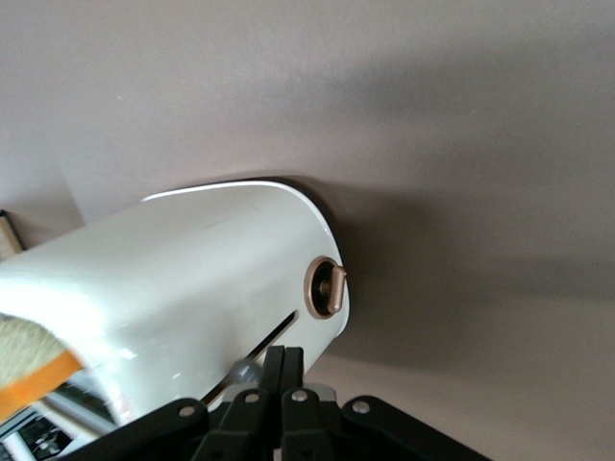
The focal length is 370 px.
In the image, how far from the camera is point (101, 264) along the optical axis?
0.175m

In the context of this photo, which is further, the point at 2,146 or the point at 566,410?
the point at 2,146

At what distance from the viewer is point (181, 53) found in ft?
0.893

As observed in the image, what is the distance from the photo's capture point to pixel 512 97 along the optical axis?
0.175 m

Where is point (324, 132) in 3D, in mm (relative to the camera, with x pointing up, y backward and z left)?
(63, -236, -8)

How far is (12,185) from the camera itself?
1.798 ft

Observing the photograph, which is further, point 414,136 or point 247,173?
point 247,173

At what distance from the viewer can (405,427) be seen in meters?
0.093

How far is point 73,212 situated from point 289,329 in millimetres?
406

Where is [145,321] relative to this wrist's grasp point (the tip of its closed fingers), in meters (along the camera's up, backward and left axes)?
(0.016, 0.003, 0.059)

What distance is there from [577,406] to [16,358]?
1.056 feet

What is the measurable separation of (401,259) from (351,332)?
0.281 feet

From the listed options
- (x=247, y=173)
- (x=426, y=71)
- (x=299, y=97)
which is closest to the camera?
(x=426, y=71)

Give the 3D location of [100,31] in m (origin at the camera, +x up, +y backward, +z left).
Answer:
(0.169, -0.310, 0.179)

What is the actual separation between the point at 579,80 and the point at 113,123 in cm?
36.2

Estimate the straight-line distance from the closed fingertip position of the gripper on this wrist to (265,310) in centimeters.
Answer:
4.3

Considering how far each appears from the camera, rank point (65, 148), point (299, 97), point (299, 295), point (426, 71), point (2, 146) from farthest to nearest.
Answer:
point (2, 146)
point (65, 148)
point (299, 97)
point (299, 295)
point (426, 71)

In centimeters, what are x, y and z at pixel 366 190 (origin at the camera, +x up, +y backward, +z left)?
(2.6, -23.7, -3.5)

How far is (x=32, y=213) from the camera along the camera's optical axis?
1.807 feet

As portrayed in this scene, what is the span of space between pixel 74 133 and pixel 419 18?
0.377m

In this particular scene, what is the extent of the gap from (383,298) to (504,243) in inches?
3.61

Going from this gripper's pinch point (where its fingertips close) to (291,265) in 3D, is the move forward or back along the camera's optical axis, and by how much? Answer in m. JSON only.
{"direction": "forward", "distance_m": 0.059}

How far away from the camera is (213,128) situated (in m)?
0.285

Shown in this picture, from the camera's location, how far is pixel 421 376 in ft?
0.903

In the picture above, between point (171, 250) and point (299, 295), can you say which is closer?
point (171, 250)

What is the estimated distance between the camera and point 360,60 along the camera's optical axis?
8.11 inches

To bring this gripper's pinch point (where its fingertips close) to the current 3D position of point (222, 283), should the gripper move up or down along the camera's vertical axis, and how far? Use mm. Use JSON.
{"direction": "up", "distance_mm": 28}
